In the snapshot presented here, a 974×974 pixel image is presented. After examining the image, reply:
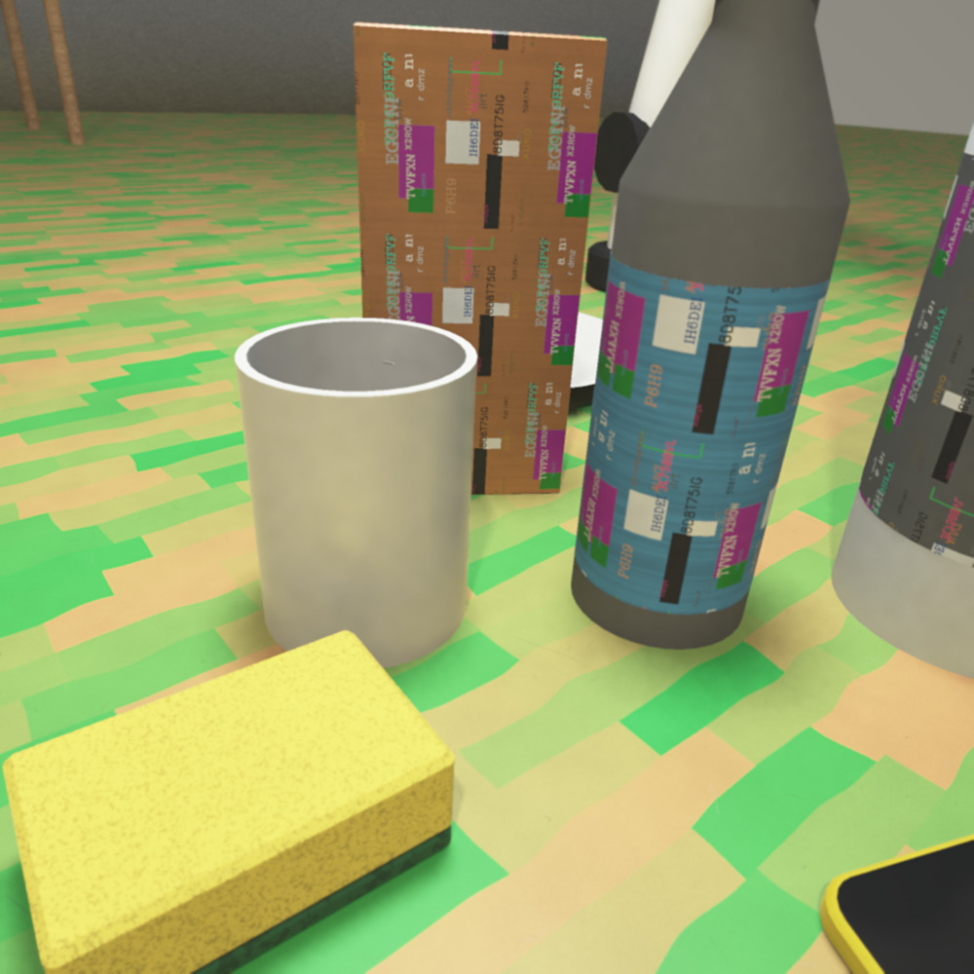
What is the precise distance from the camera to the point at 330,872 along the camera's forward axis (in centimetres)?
16.6

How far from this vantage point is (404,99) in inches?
10.56

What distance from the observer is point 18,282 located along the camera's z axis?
2.054ft

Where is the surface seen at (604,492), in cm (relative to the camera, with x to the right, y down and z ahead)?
(3.8, 0.2, 24.9)

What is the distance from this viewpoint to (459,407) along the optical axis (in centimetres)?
22.1

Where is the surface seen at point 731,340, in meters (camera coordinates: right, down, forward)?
(0.067, -0.040, 0.209)

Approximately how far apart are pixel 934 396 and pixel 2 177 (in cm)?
129.8

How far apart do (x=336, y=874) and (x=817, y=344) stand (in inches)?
21.16

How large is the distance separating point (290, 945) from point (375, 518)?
105 millimetres

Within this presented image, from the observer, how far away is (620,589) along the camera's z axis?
0.842ft

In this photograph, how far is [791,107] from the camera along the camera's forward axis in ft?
0.627

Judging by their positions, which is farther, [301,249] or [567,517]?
[301,249]

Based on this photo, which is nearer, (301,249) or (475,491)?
(475,491)

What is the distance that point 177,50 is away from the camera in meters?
2.516

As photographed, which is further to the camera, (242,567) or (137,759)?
(242,567)

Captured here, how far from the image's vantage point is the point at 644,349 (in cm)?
22.0

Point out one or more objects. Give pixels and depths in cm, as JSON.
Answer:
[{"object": "sponge", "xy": [227, 814], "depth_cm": 15.9}]

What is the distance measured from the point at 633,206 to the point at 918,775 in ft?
0.589
